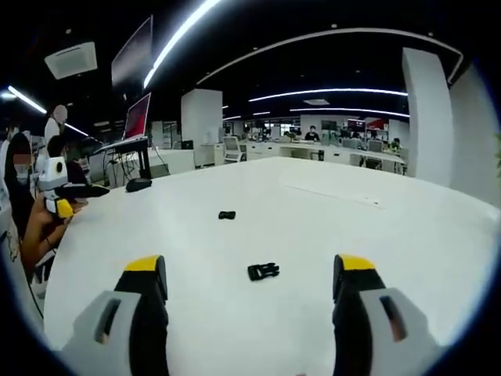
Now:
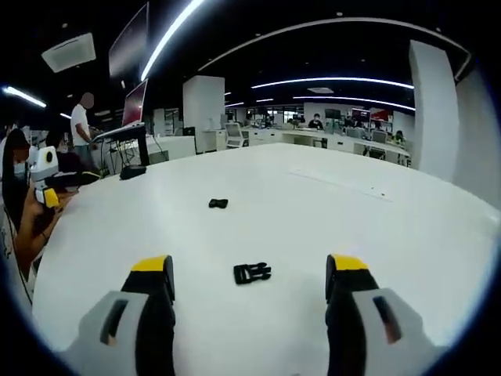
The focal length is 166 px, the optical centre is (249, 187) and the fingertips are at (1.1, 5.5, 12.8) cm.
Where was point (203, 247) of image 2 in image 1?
[217, 252]
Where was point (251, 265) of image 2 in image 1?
[262, 265]
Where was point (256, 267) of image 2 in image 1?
[266, 266]
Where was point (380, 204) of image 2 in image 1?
[377, 212]
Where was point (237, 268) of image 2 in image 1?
[250, 268]
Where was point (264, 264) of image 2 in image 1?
[273, 264]
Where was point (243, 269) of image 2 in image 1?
[256, 268]
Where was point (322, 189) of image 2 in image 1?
[321, 201]
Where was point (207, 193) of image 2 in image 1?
[216, 206]
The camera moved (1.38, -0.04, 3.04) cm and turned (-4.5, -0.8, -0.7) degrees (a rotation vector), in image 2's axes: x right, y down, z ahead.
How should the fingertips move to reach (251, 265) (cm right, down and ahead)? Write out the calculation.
Same point in image 1: (262, 265)
Lens distortion: small
Corrected for the turn = (262, 265) rotated by (4.5, 0.8, 0.7) degrees = (263, 250)
Parallax in y = 250 - 265 = -15 px
Pixels from centre = 250 - 187 = 63 px
Depth = (focal length * move down - pixels from centre * move ahead) / parallax = (166 * (-0.04) - 63 * 3.04) / (-15) = (-6.64 - 191.52) / (-15) = -198.16 / (-15) = 13.2 cm
Right of the camera: about 0.2 cm
Down from the camera: about 6.8 cm
From the fingertips = (right, down, depth) - fingertips = (0.2, 6.8, 13.2) - (1.1, 5.5, 12.8) = (-0.9, 1.3, 0.4) cm
Would closing now pinch that exact spot? maybe
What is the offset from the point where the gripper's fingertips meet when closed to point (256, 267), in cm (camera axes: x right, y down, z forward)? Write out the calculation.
Same point in image 1: (266, 266)
Lens distortion: too large to triangulate
Estimated depth: about 13.7 cm
Right of the camera: about 0.6 cm
Down from the camera: about 7.2 cm
From the fingertips = (right, down, depth) - fingertips = (0.6, 7.2, 13.7) - (1.1, 5.5, 12.8) = (-0.5, 1.7, 0.9) cm
Would closing now pinch that exact spot? maybe
